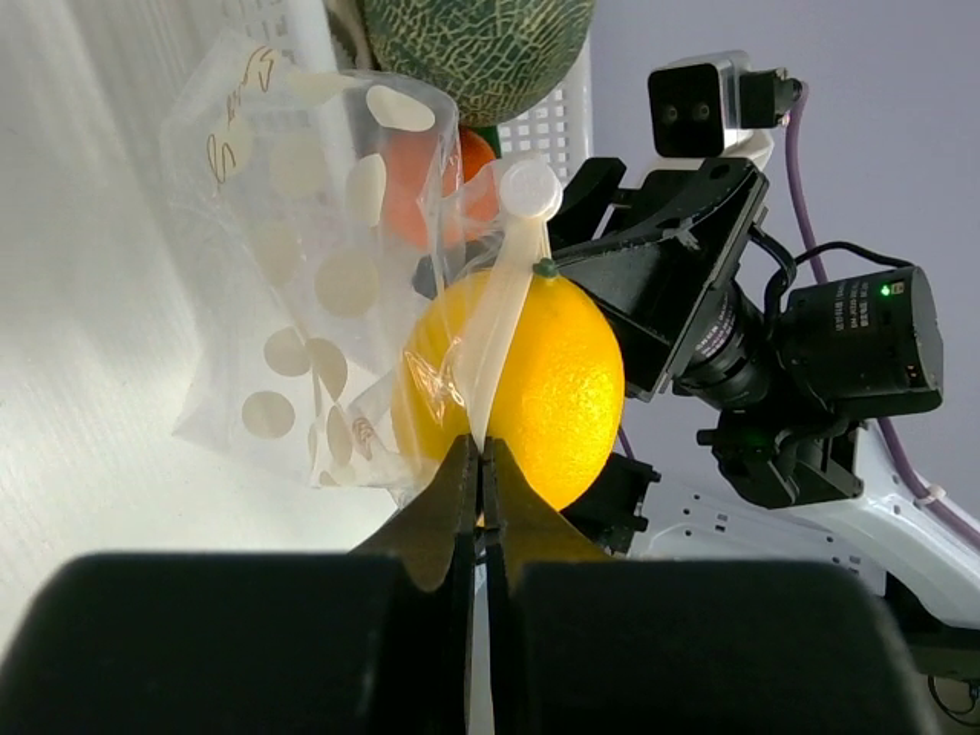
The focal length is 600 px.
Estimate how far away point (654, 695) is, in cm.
2.9
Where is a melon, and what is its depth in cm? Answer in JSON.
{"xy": [498, 54], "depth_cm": 27.7}
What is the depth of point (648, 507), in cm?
52.0
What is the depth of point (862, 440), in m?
0.350
